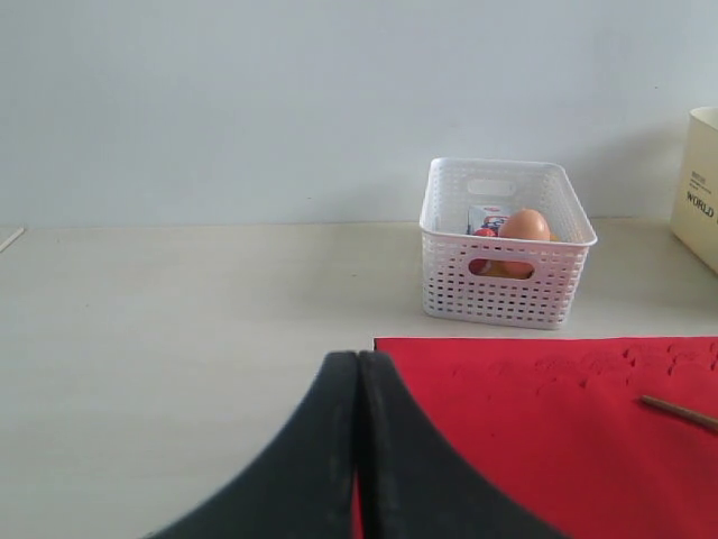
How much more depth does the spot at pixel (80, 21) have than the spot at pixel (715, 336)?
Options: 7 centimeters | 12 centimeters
12 centimeters
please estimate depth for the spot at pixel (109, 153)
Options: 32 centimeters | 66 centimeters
66 centimeters
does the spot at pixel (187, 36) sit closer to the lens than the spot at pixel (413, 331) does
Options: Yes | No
No
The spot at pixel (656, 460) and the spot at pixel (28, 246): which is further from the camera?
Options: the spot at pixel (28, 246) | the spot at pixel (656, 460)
the spot at pixel (28, 246)
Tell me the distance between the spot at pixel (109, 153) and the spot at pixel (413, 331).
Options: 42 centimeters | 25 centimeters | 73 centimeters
42 centimeters
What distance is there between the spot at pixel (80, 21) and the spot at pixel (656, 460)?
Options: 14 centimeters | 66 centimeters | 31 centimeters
66 centimeters
